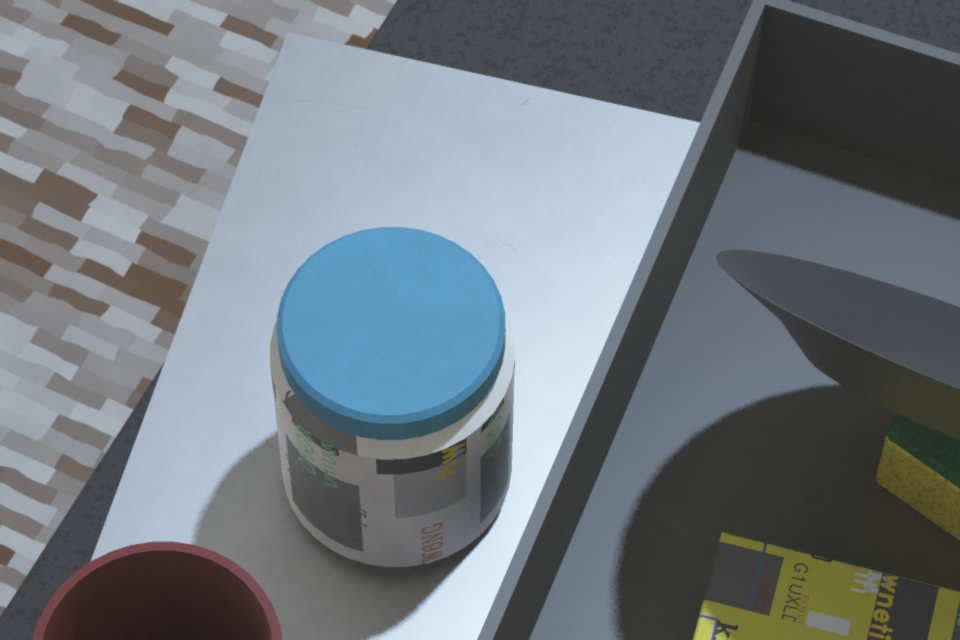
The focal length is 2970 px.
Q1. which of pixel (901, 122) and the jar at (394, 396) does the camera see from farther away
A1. Pixel (901, 122).

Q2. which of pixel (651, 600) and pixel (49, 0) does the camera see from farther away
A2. Pixel (49, 0).

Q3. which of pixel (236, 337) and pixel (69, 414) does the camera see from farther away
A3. Pixel (69, 414).

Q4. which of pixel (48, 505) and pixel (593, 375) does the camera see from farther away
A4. Pixel (48, 505).

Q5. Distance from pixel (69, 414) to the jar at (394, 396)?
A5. Approx. 1.211 m.

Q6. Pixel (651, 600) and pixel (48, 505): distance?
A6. Approx. 1.127 m.

